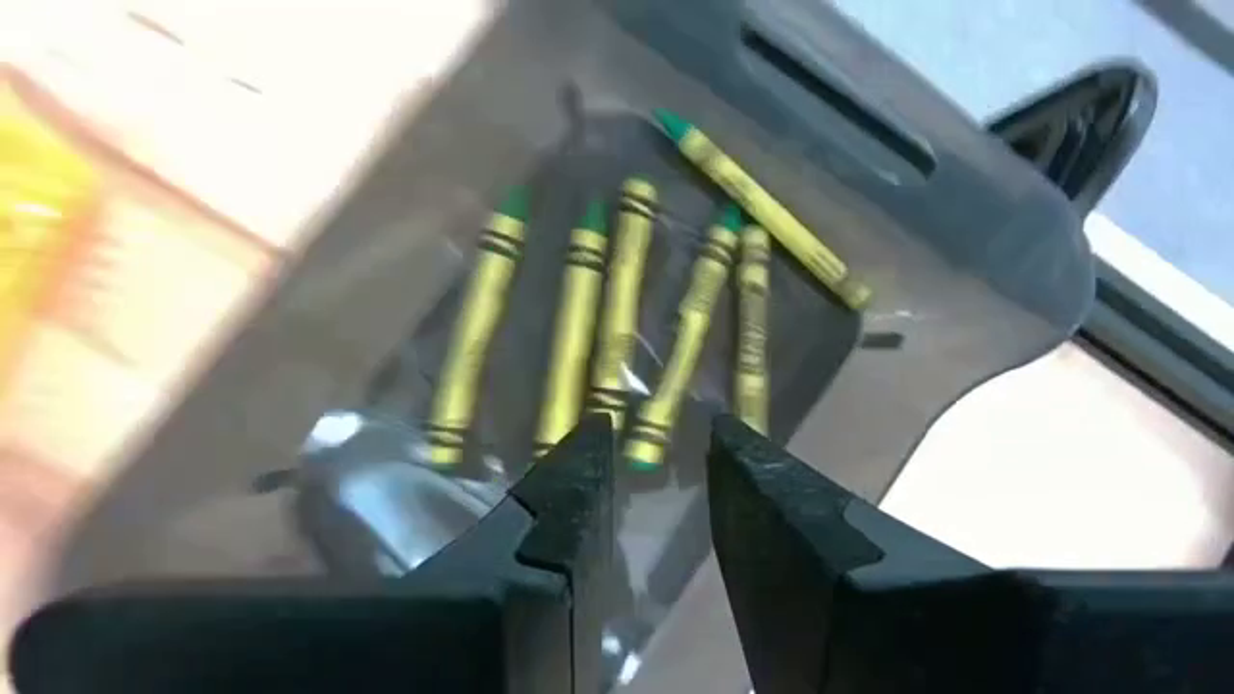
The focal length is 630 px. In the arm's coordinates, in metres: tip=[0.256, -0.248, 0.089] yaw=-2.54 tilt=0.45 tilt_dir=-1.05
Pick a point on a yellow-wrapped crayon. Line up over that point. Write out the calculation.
Yellow-wrapped crayon: at (652, 423)
Spot straight below the gripper: (636, 430)
Error right in the image ≈ 0.005 m
Error up in the image ≈ 0.002 m
Image right, in the arm's axes = (cos(yaw), sin(yaw)) = (cos(-2.54), sin(-2.54)) = (-0.824, -0.566)
Image up, in the arm's axes = (-sin(yaw), cos(yaw)) = (0.566, -0.824)
Move = error right · image right + error up · image up = 0.005 · (-0.824, -0.566) + 0.002 · (0.566, -0.824) = (-0.003, -0.004) m
New position = tip + move = (0.256, -0.248) + (-0.003, -0.004) = (0.253, -0.252) m
Distance to move = √((-0.003)² + (-0.004)²) = 0.005 m
Lined up before the move (within 0.02 m)? 0.005 < 0.02, so yes
